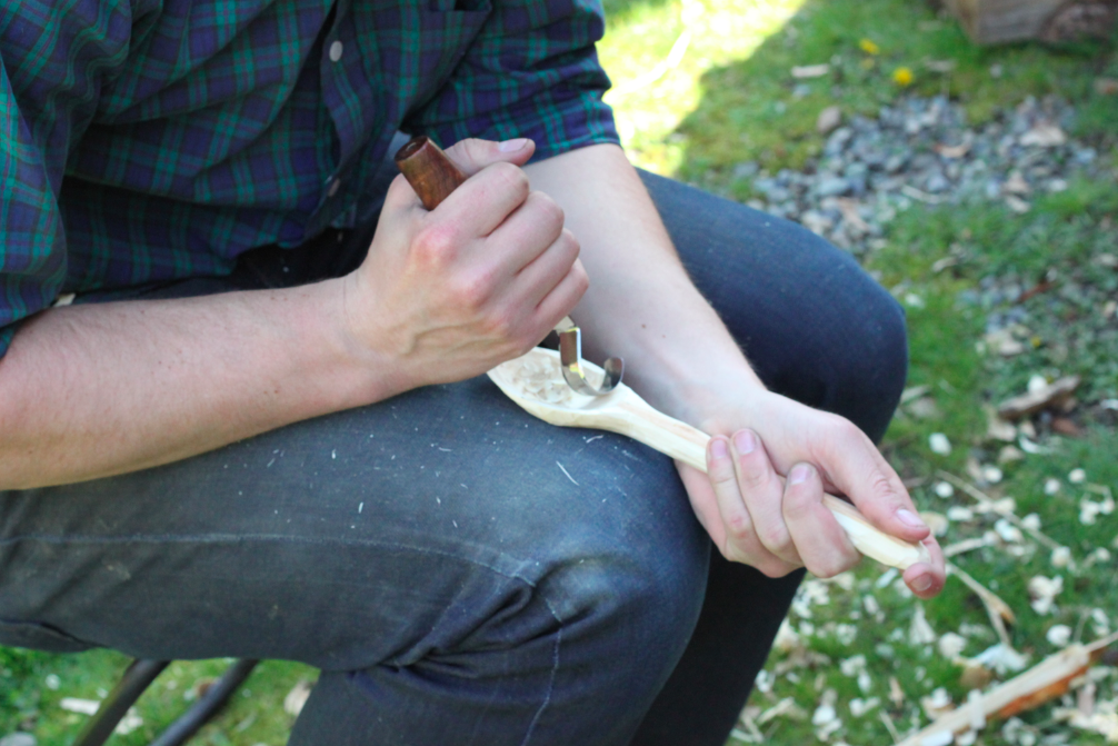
* **distance camera to the wooden spoon (centimeters):** 78.2
* **farther one between point (487, 194) and the wood chip at (1038, 398):** wood chip at (1038, 398)
* **more remote of point (19, 52) and point (949, 261):** point (949, 261)
* **direct distance the wood chip at (1038, 398)–the wooden spoon at (660, 434) (centimeters):** 63.7
* **estimated 3D distance, point (949, 261) to point (19, 52) (centimeters):** 103.3
* **distance between point (487, 194) and point (532, 454) (centimeters):** 13.8
* **sensor-to-point (532, 454) distance (centimeters):** 77.2
